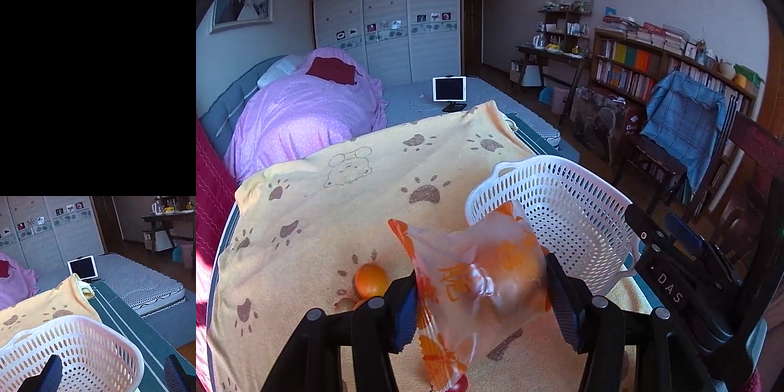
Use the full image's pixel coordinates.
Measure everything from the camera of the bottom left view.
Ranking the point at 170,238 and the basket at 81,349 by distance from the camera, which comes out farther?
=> point at 170,238
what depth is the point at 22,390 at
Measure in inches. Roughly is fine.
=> 3
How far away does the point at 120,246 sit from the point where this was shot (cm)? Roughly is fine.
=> 499
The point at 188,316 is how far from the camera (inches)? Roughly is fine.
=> 45
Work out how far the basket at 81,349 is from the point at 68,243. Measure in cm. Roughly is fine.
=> 364
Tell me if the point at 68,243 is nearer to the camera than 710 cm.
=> Yes
